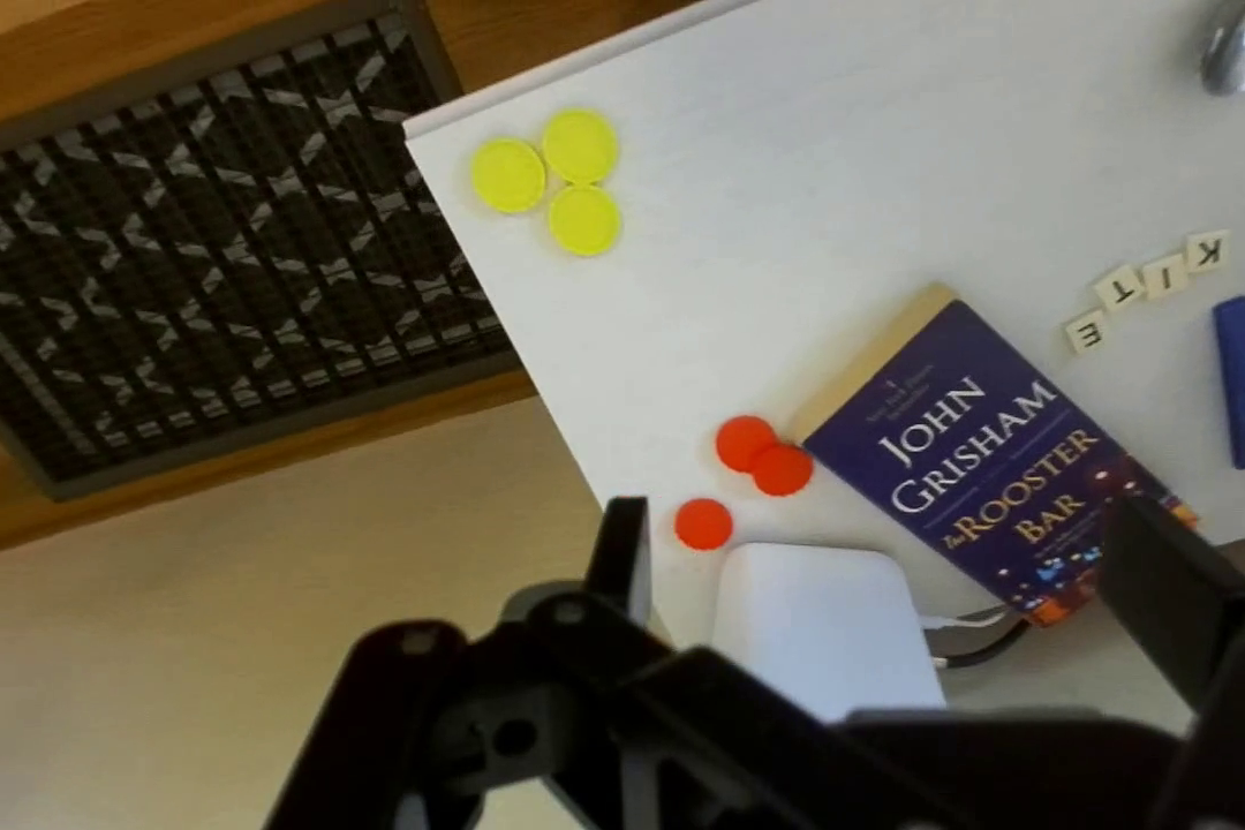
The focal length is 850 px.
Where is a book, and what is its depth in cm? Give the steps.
Pixel: (959, 451)
Endpoints: (926, 542), (1063, 392)
Span in pixels = √((1063 - 926)² + (542 - 392)²) = 203 px
Real span ≈ 10.2 cm
Depth = focal length · real span / span in pixels = 850 · 10.2 / 203 = 42.7 cm
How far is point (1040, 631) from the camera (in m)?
0.525
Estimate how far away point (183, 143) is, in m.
1.001
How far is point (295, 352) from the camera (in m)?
1.143
